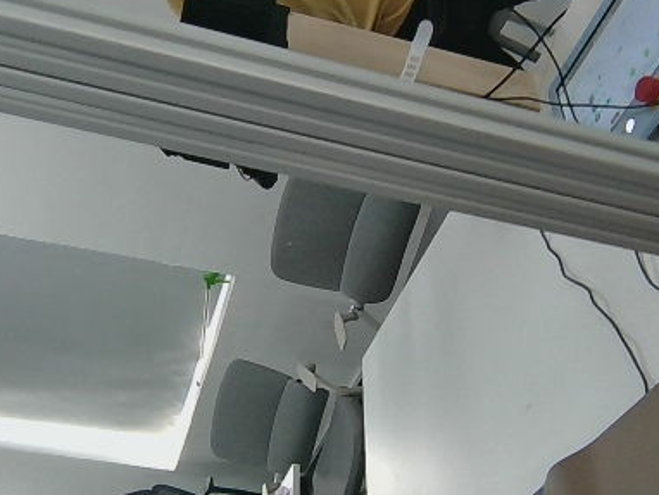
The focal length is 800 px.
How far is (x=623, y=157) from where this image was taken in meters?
0.45

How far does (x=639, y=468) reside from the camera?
2.191 feet

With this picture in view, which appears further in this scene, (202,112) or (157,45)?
(202,112)

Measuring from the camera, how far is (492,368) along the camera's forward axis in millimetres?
1196

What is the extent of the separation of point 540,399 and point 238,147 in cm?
73.6

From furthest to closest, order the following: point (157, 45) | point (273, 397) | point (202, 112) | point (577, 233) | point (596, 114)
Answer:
point (273, 397) → point (596, 114) → point (577, 233) → point (202, 112) → point (157, 45)

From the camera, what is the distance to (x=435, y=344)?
1435 millimetres

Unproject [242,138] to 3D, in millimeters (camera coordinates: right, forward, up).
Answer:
(-47, 432, 59)

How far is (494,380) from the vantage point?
118.2 centimetres

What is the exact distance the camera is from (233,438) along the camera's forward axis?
3.15 m

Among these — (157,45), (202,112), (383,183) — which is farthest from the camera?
(383,183)

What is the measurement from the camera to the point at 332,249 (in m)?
2.60

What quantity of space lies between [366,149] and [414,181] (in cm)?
3.5

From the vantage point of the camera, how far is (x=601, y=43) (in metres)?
1.02

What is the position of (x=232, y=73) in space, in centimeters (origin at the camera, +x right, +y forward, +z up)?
(-4.8, 39.8, 8.6)

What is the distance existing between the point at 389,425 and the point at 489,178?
1.19m

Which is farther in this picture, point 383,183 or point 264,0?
point 264,0

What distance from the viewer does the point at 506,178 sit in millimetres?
454

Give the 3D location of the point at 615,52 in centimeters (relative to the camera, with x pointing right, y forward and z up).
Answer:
(34.7, 98.1, 23.7)

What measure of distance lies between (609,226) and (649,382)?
1.397ft

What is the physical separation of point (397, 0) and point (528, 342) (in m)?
0.76

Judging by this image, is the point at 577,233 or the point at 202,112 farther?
the point at 577,233

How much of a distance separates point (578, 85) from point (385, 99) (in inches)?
28.14
